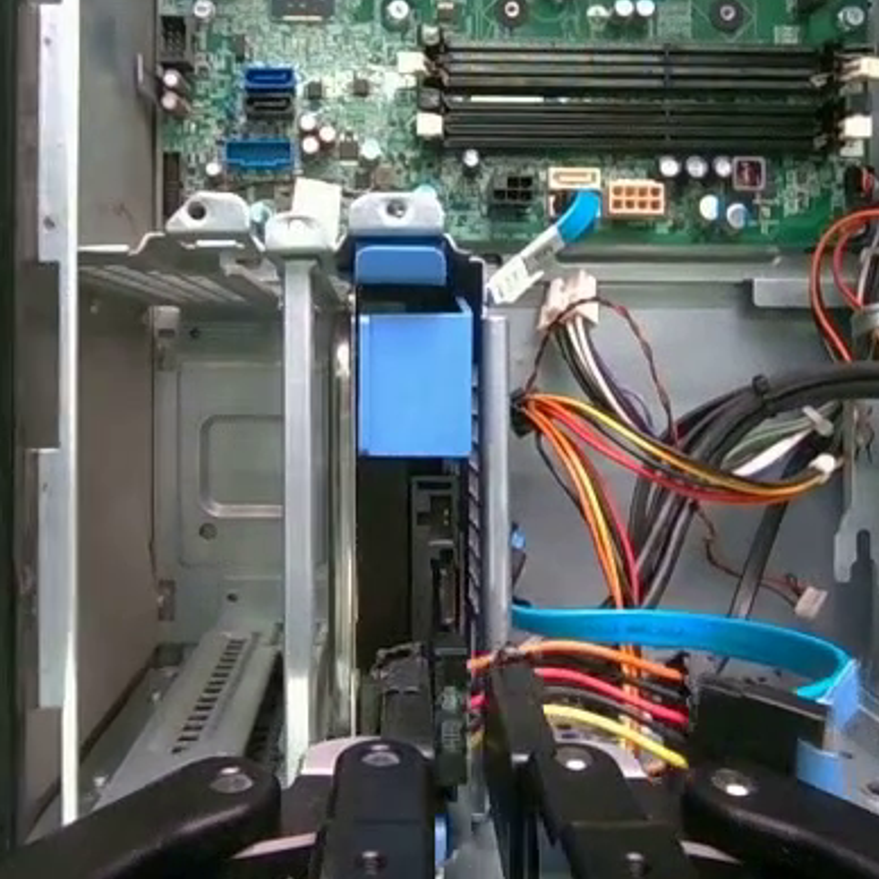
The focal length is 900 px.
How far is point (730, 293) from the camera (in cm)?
32.0
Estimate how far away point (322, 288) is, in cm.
17.4
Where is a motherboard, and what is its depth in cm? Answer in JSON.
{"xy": [497, 3], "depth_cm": 30.9}
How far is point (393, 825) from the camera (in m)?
0.096
